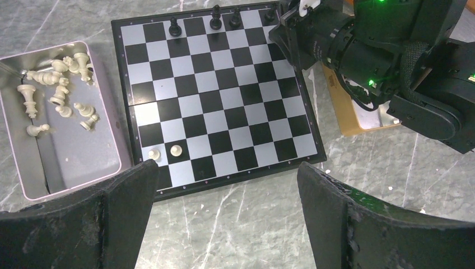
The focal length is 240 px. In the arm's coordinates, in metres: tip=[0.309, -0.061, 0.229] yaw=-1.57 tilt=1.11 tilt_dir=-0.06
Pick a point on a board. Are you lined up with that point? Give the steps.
Board: pixel (217, 99)
Where the gripper would land if lowered vertically: (213, 178)
Gap right in the picture ≈ 0.001 m
Gap up in the picture ≈ 0.119 m
Picture right, in the arm's axes = (cos(yaw), sin(yaw)) = (cos(-1.57), sin(-1.57)) = (0.001, -1.000)
Picture up, in the arm's axes = (-sin(yaw), cos(yaw)) = (1.000, 0.001)
Move = gap right · picture right + gap up · picture up = 0.001 · (0.001, -1.000) + 0.119 · (1.000, 0.001) = (0.119, -0.001) m
New position = tip + move = (0.309, -0.061) + (0.119, -0.001) = (0.428, -0.062) m
Distance to move = √(0.119² + (-0.001)²) = 0.119 m
Lined up (within 0.02 m)? 0.119 ≥ 0.02, so no
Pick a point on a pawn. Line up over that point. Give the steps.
Pawn: pixel (33, 130)
Where the gripper would land if lowered vertically: (213, 178)
Gap right in the picture ≈ -0.250 m
Gap up in the picture ≈ 0.060 m
Picture right, in the arm's axes = (cos(yaw), sin(yaw)) = (cos(-1.57), sin(-1.57)) = (0.001, -1.000)
Picture up, in the arm's axes = (-sin(yaw), cos(yaw)) = (1.000, 0.001)
Move = gap right · picture right + gap up · picture up = -0.250 · (0.001, -1.000) + 0.060 · (1.000, 0.001) = (0.060, 0.250) m
New position = tip + move = (0.309, -0.061) + (0.060, 0.250) = (0.369, 0.189) m
Distance to move = √(0.060² + 0.250²) = 0.257 m
Lined up already (within 0.02 m)? 0.257 ≥ 0.02, so no
